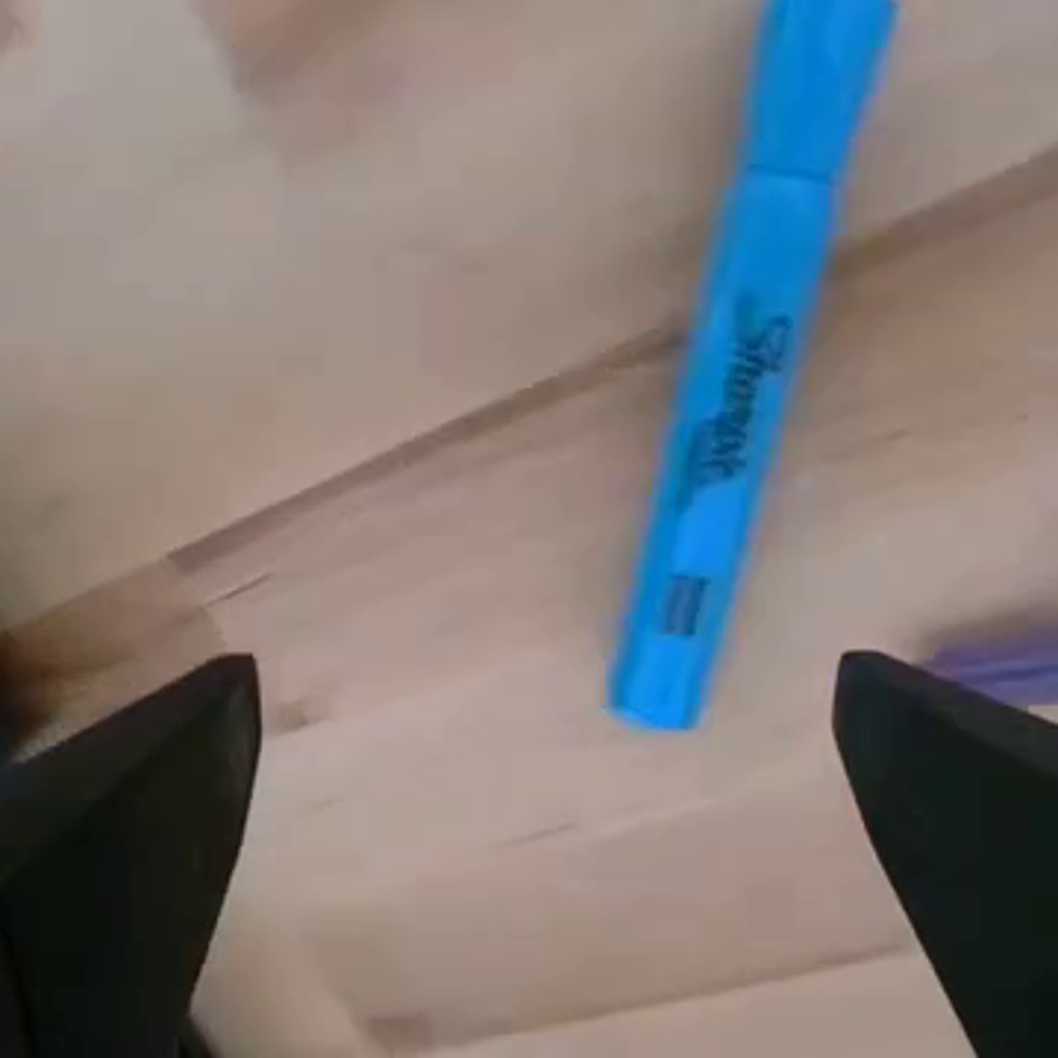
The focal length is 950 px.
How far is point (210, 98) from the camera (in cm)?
15.8
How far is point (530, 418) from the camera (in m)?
0.168
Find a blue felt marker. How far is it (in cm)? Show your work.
Location: (730, 415)
Edges: (692, 343), (794, 370)
Span in the image = sqrt((794 - 692)**2 + (370 - 343)**2) = 106 px
Real span ~ 1.6 cm
Depth = focal length * real span / span in the image = 950 * 1.6 / 106 = 14.3 cm
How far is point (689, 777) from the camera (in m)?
0.189
